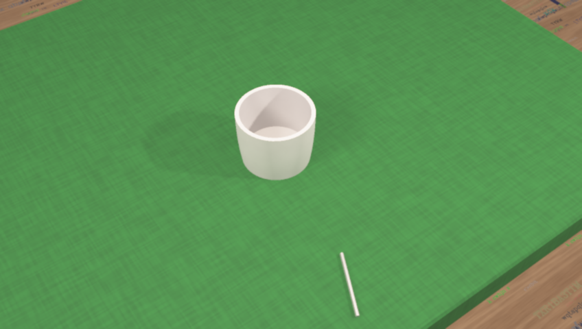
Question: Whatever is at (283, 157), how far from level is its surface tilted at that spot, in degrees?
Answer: 87 degrees

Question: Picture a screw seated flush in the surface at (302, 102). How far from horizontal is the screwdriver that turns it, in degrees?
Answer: 1 degree

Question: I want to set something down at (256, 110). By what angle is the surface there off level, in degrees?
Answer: 87 degrees

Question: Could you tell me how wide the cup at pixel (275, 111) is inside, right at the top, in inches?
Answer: 2 in

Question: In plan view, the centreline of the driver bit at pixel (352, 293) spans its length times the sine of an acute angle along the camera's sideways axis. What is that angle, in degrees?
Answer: 9 degrees

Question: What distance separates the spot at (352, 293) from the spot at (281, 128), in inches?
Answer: 7 in

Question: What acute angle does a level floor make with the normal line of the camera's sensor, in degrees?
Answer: 48 degrees

